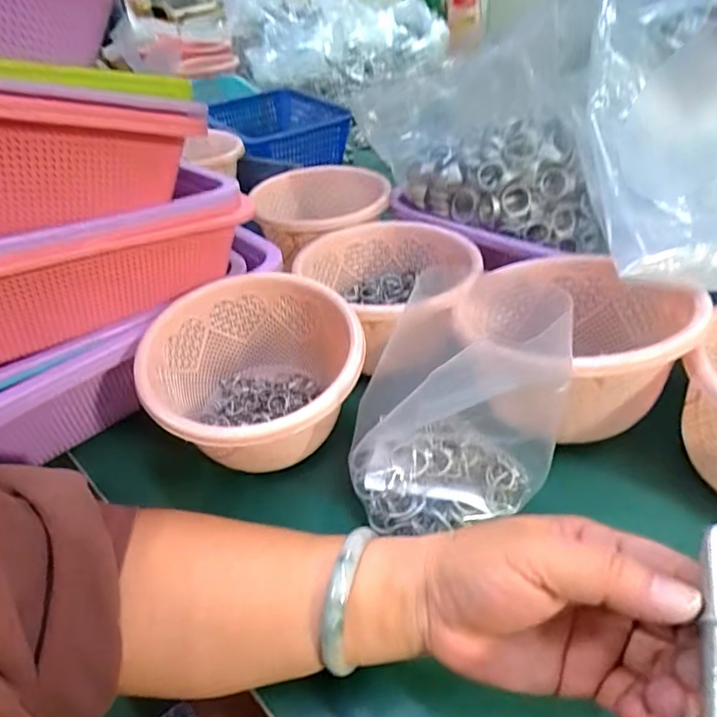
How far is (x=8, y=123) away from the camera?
24.8 centimetres

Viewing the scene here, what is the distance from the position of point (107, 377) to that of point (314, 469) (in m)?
0.17

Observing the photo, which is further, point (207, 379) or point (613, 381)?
point (207, 379)

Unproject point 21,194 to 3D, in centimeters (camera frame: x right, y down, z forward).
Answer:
(-19.2, -9.2, 27.6)

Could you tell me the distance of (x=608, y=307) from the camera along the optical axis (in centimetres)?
41.0

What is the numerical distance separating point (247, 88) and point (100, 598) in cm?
95.4

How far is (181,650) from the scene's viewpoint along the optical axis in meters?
0.22

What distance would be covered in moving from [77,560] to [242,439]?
102mm

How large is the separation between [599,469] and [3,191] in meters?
0.40

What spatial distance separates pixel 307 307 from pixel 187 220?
0.10m

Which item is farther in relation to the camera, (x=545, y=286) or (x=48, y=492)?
(x=545, y=286)

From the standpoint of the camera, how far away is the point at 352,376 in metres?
0.31

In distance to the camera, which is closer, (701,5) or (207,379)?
(207,379)

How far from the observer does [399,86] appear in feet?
3.75

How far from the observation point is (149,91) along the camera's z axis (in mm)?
303

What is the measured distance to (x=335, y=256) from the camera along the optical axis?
48.2 centimetres

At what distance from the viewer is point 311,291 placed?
37.8 centimetres

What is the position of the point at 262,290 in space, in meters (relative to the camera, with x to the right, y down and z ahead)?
(-0.075, -0.051, 0.386)

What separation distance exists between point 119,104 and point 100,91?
1.3 centimetres

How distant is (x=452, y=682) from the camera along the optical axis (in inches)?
9.90

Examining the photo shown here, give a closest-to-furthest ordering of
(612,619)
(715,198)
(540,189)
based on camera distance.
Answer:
(612,619), (715,198), (540,189)

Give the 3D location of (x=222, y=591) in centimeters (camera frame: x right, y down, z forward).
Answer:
(-6.6, 11.2, 22.9)

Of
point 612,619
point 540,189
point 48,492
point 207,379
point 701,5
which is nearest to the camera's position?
point 612,619
